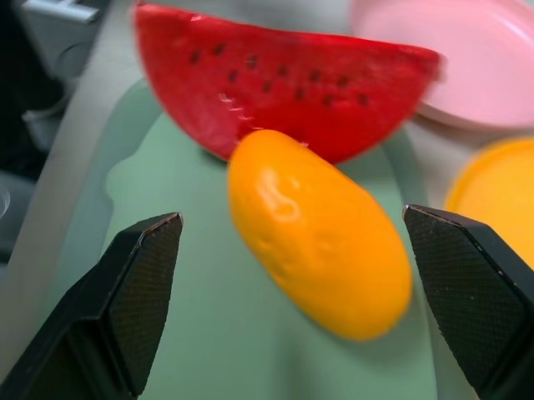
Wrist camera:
- Width across the mango near [323, 237], please.
- ~57 millimetres
- From end to end, how long is the mango near [323, 237]?
- ~107 millimetres
